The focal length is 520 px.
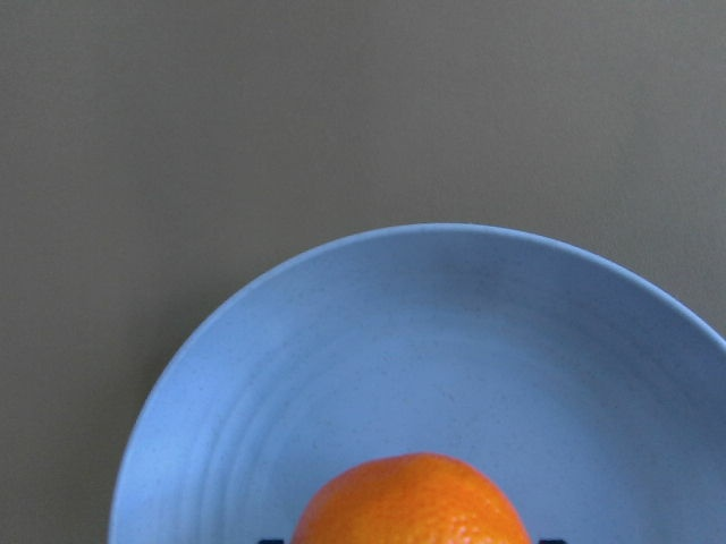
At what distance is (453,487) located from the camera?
140 millimetres

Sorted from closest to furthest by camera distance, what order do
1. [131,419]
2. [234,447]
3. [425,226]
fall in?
[425,226], [234,447], [131,419]

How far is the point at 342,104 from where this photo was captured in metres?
0.20

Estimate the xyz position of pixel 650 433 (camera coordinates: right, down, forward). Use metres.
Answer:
(0.095, 0.054, 0.173)

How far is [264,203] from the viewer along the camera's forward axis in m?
0.21

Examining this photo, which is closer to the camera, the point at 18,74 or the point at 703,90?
the point at 703,90

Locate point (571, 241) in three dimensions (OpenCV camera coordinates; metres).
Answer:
(0.073, -0.010, 0.186)

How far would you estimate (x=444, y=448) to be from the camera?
18.6 centimetres

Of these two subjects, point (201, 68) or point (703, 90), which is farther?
point (201, 68)

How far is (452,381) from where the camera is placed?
0.19 meters

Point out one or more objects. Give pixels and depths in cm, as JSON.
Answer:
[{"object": "orange", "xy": [410, 499], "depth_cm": 13.5}, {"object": "plate", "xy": [453, 340], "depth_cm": 18.8}]

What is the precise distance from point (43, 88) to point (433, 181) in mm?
174

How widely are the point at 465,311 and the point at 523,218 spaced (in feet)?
0.13

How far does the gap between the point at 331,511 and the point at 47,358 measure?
0.491 ft

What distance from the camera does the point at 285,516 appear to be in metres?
0.19

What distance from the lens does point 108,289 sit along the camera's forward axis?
21.6 centimetres

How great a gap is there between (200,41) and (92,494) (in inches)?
7.51

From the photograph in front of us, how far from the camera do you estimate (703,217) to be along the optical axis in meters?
0.18
